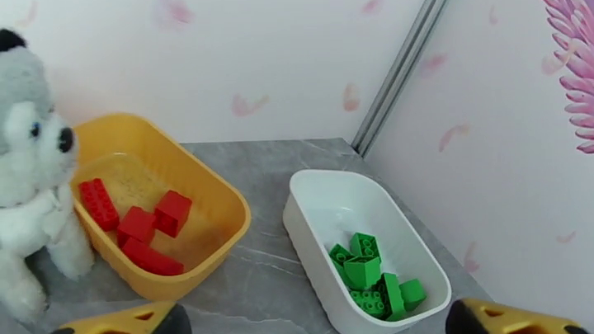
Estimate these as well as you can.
Input: In the camera image, which side of the gripper is the plush husky near (29, 181) on: left or right?
A. right B. left
Output: B
Input: Which horizontal direction in the frame leads the white container near (330, 205) to the yellow container near (223, 197)?
A. left B. right
Output: A
Input: Would the fingertips overshoot the yellow container near (223, 197) if the gripper advanced 55 centimeters?
A. Yes B. No
Output: A
Input: The plush husky near (29, 181) is the target. Does the yellow container near (223, 197) need to go farther from the camera or closer to it to reach it? Choose one.
A. farther B. closer
Output: B
Input: Does moving the white container near (330, 205) to where the plush husky near (29, 181) is mean moving it farther from the camera or closer to the camera?
A. closer B. farther
Output: A
